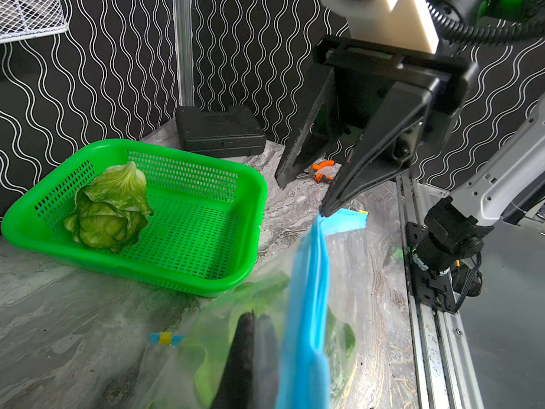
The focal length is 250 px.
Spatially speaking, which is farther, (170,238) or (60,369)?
(170,238)

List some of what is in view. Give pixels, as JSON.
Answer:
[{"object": "green mesh plastic basket", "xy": [201, 282]}]

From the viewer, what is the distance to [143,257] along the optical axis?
1.439ft

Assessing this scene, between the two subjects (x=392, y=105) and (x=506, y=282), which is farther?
(x=506, y=282)

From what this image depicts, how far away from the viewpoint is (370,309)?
1.516ft

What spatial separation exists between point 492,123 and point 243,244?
661 mm

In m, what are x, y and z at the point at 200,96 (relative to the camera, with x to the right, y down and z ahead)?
(-0.255, -0.356, 0.844)

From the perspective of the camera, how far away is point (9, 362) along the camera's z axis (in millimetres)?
312

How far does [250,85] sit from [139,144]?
1.338 feet

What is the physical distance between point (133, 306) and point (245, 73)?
65.1 cm

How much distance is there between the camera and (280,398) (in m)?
0.064

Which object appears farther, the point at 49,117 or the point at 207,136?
the point at 207,136

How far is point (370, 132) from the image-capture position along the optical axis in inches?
6.07

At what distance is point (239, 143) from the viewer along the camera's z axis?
2.176 ft

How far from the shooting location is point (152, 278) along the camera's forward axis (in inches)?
13.96

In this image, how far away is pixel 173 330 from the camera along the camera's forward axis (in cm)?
37.7

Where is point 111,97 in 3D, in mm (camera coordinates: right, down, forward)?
(-390, -244, 569)

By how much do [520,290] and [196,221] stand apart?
2.213 ft
